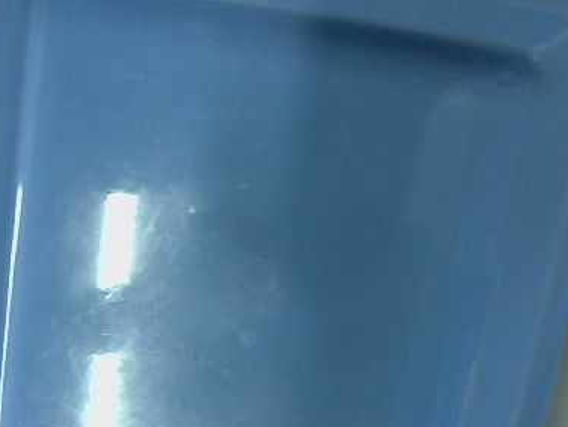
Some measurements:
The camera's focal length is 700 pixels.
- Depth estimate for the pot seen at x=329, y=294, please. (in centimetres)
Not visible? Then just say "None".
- None
- From where this photo was taken, how far away is the surface at x=464, y=415? (in centimetres)
- Depth: 31.5 centimeters.
- Guess how far the surface at x=205, y=273 is from the lens. (in centimetres)
- I'd estimate 29.8 centimeters.
